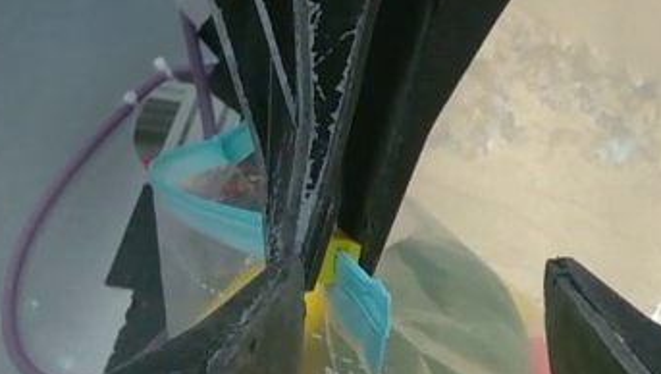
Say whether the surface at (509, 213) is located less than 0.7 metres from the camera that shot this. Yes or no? yes
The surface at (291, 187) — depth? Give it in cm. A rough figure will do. 16 centimetres
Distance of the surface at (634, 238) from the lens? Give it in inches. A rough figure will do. 19 inches
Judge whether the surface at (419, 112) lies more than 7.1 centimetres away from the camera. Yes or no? yes
